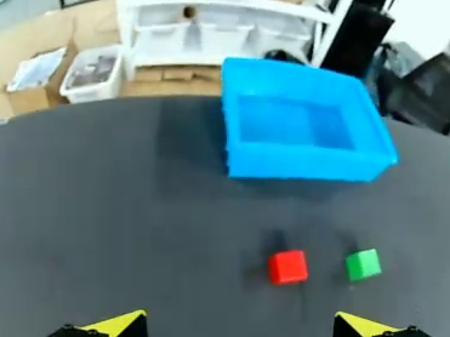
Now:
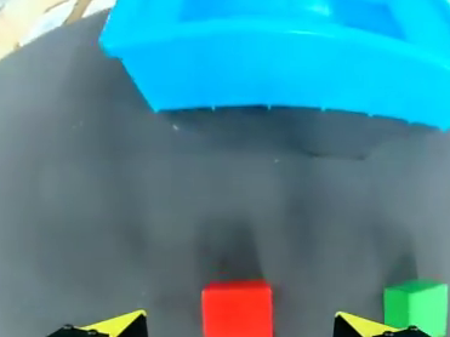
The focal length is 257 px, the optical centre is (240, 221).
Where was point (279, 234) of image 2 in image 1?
[297, 235]
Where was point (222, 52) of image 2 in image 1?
[278, 156]
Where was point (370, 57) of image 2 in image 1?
[332, 157]
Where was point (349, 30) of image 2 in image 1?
[326, 149]
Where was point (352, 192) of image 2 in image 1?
[324, 215]
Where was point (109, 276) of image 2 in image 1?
[217, 260]
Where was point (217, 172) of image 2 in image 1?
[267, 208]
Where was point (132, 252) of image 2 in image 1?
[230, 246]
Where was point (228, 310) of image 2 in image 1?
[289, 259]
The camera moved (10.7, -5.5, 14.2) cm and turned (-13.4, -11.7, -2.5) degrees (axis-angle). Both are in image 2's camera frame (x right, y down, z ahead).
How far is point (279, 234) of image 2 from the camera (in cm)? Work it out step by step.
Match in image 1: (297, 235)
Lens distortion: small
Corrected for the turn = (297, 235) rotated by (13.4, 11.7, 2.5) degrees = (358, 177)
Parallax in x = 358 − 279 = 79 px
Pixels from centre = 358 − 240 = 118 px
Depth = (focal length × move right − pixels from centre × move ahead) ÷ parallax = (257 × 10.7 − 118 × 14.2) ÷ 79 = (2749.9 − 1675.6) ÷ 79 = 1074.3 ÷ 79 = 13.6 cm
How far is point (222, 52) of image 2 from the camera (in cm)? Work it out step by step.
Match in image 1: (278, 156)
Lens distortion: too large to triangulate
Depth by eye ≈ 9.6 cm
